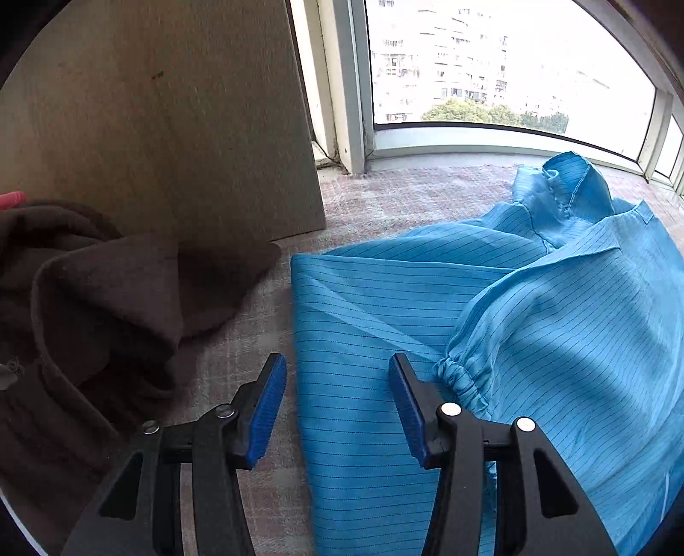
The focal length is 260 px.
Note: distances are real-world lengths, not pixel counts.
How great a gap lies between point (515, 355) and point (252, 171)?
19.7 cm

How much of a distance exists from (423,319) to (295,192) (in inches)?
4.90

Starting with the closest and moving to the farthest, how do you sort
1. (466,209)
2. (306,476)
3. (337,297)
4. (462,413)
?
(462,413)
(306,476)
(337,297)
(466,209)

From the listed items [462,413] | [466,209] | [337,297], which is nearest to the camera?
[462,413]

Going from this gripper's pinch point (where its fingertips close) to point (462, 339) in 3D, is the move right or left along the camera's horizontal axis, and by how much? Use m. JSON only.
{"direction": "right", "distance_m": 0.063}

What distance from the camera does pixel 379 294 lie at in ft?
0.476

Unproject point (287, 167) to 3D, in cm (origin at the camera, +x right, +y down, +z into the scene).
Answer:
(-3.6, -8.4, 16.7)

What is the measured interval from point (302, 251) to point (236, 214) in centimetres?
5.8

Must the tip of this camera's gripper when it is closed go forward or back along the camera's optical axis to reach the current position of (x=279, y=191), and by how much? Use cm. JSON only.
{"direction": "forward", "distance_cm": 4.7}

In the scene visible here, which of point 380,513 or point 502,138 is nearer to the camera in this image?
point 380,513

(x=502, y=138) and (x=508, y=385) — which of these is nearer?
(x=508, y=385)

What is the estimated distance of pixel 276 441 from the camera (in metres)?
0.118

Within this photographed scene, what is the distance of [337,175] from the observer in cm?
25.1

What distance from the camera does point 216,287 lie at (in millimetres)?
161

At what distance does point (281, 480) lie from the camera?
0.344ft

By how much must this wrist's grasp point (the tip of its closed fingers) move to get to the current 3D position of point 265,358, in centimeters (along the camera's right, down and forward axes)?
(-4.2, 0.5, 1.5)

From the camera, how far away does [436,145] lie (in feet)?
0.836

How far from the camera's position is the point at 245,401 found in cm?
8.3

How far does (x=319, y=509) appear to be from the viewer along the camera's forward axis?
0.088m

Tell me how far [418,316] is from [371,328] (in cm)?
2.7

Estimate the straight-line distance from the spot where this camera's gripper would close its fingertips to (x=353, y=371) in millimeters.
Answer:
14

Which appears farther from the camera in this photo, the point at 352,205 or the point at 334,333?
the point at 352,205

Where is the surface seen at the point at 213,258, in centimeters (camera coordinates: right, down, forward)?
(-8.6, -2.1, 16.7)

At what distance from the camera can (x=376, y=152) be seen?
25.5cm

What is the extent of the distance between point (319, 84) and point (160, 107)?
147 mm

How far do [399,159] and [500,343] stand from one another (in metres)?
0.224

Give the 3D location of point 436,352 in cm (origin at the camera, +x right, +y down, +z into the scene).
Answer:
(5.0, 3.2, 12.6)
